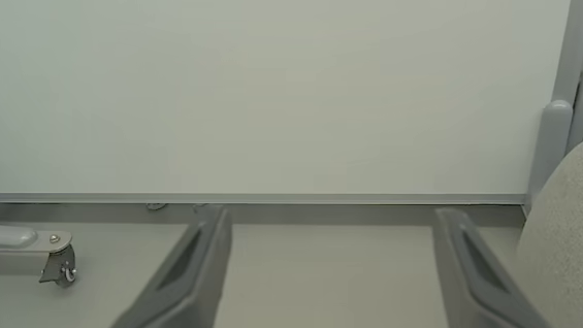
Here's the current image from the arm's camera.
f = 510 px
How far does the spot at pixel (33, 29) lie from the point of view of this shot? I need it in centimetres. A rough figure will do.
The camera is 74 centimetres from the spot at pixel (33, 29).

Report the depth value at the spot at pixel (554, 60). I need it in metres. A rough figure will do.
The camera is 0.66 metres from the spot at pixel (554, 60).

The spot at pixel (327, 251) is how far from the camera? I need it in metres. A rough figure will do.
The spot at pixel (327, 251) sits about 0.82 metres away.

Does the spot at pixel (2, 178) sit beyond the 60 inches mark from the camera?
no

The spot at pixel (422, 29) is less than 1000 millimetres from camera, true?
yes

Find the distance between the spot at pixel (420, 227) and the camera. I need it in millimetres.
About 838 millimetres from the camera.

